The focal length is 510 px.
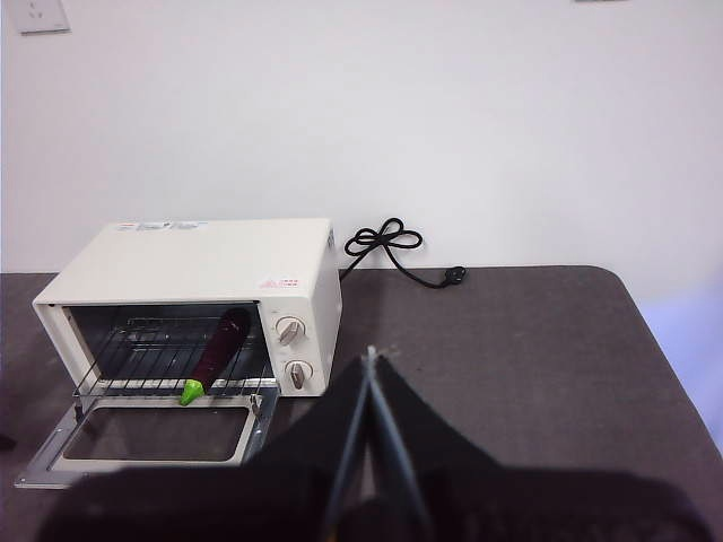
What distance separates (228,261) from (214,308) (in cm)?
14.2

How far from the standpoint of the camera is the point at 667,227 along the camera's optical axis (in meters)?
0.970

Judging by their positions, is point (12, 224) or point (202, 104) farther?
point (12, 224)

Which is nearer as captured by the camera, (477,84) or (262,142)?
(477,84)

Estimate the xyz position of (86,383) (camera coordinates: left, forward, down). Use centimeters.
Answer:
(40.6, 73.1, 16.4)

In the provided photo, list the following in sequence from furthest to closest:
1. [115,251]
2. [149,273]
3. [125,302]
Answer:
[115,251] > [149,273] > [125,302]

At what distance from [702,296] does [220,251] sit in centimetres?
95.0

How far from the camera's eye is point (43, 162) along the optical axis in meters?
0.954

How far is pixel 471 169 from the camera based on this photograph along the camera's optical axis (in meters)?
0.927

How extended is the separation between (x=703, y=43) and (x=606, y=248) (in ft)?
1.247

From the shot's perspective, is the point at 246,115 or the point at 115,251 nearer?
the point at 115,251

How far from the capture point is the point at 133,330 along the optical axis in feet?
2.709

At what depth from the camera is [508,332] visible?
0.863 metres

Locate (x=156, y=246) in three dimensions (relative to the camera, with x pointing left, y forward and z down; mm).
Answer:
(310, 740, -32)

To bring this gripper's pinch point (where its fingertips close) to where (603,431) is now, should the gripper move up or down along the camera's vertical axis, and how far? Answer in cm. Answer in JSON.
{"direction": "down", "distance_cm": 19.3}

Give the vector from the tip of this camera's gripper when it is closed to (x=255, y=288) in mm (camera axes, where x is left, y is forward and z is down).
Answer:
(144, 505, -1)

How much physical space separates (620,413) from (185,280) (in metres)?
0.617

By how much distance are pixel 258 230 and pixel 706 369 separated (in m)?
1.030

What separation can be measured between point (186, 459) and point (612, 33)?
883mm

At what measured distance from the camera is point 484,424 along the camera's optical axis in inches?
27.77

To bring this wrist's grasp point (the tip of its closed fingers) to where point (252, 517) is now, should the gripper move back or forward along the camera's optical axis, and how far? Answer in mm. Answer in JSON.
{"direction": "back", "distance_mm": 81}

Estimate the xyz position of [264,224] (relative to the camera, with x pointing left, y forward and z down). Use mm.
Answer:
(163, 784, -69)

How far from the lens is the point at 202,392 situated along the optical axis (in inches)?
25.73

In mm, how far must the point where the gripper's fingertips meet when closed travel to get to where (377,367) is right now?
16

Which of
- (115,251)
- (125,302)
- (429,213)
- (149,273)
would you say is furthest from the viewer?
(429,213)

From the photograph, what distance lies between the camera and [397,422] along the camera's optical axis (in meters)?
0.092

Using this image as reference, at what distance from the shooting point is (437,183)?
3.097 ft
